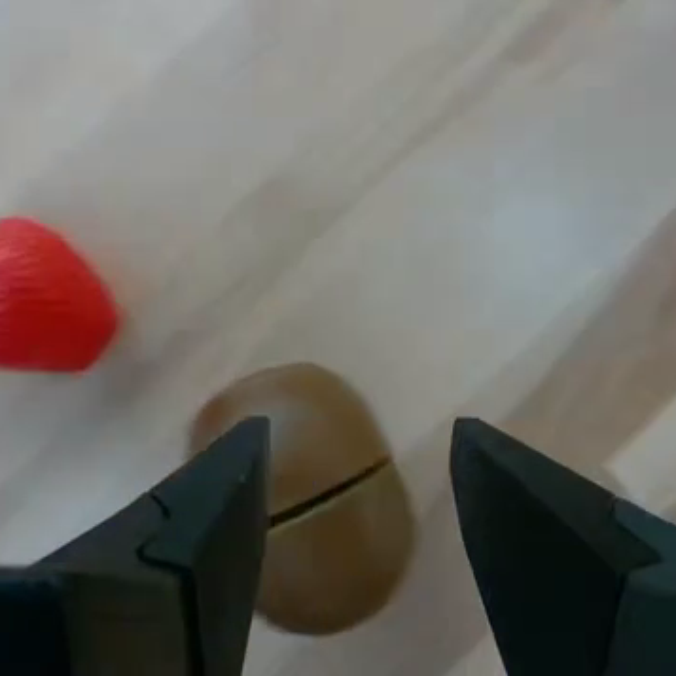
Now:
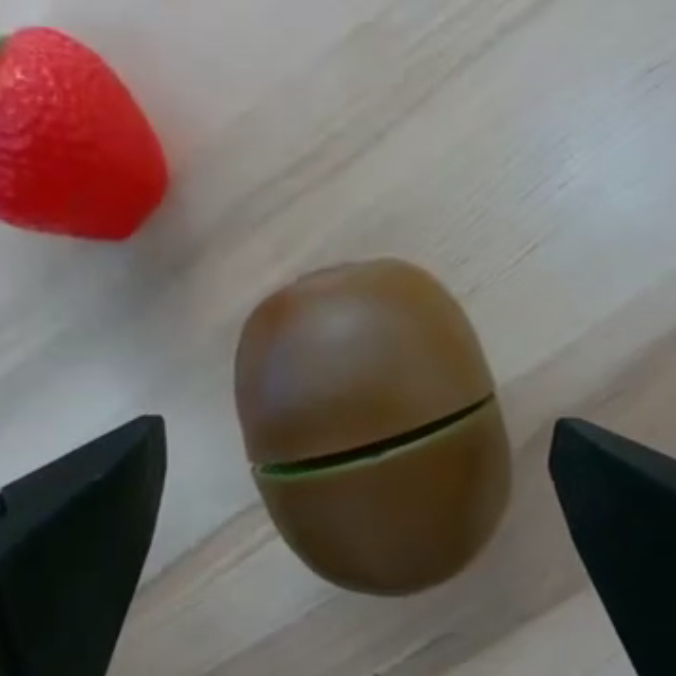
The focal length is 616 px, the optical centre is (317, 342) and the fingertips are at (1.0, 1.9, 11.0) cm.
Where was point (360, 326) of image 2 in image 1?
[284, 416]
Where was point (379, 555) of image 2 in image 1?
[318, 597]
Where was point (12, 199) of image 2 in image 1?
out of view
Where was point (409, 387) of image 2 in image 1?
[324, 456]
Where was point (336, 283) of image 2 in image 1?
[261, 385]
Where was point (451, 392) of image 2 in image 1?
[355, 459]
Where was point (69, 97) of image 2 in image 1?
[38, 268]
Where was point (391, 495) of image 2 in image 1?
[317, 546]
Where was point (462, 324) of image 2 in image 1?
[362, 405]
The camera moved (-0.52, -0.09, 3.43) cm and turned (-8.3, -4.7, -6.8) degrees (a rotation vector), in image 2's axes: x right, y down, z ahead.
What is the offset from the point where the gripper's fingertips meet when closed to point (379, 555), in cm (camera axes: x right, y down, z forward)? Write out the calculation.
Match in image 1: (318, 597)
Lens distortion: small
With the camera's turn undone = (318, 597) rotated by (8.3, 4.7, 6.8) degrees = (344, 500)
Disparity in y = 500 - 555 = -55 px
Pixels from centre = 500 - 342 = 158 px
Depth = (focal length * move down - pixels from centre * move ahead) / disparity = (616 * (-0.09) - 158 * 3.43) / (-55) = (-55.44 - 541.94) / (-55) = -597.38 / (-55) = 10.9 cm
Right of the camera = (x - centre x) * depth / focal length = (379 - 317) * 10.9 / 616 = 1.1 cm
Down from the camera = (y - centre y) * depth / focal length = (555 - 342) * 10.9 / 616 = 3.8 cm
From the fingertips = (right, down, depth) - fingertips = (1.1, 3.8, 10.9) - (1.0, 1.9, 11.0) = (0.1, 1.9, -0.1) cm
Is that point where the fingertips would close? maybe
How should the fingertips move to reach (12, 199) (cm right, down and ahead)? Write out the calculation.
Match in image 1: out of view, so can't triangulate
Depth ≈ 11.5 cm
Right of the camera = (x - centre x) * depth / focal length = (12 - 317) * 11.5 / 616 = -5.7 cm
Down from the camera = (y - centre y) * depth / focal length = (199 - 342) * 11.5 / 616 = -2.7 cm
From the fingertips = (right, down, depth) - fingertips = (-5.7, -2.7, 11.5) - (1.0, 1.9, 11.0) = (-6.7, -4.6, 0.5) cm
Is that point where the fingertips would close? no
